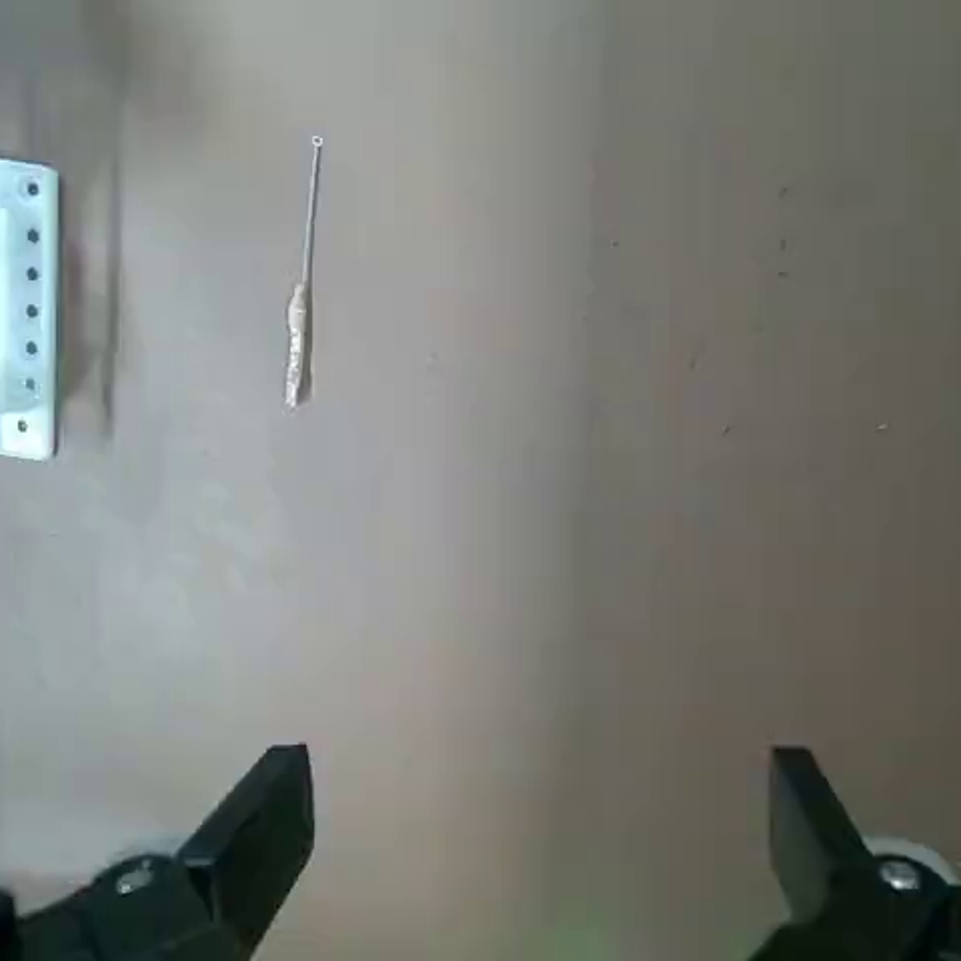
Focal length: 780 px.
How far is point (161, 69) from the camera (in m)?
0.552
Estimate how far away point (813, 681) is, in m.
0.607
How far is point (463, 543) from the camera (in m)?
0.603
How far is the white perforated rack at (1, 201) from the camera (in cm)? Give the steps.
Real span ≈ 21.5 cm
Edges: (3, 161), (3, 453)
Span in pixels = 453 - 161 = 292 px
Depth = focal length * real span / span in pixels = 780 * 21.5 / 292 = 57.4 cm
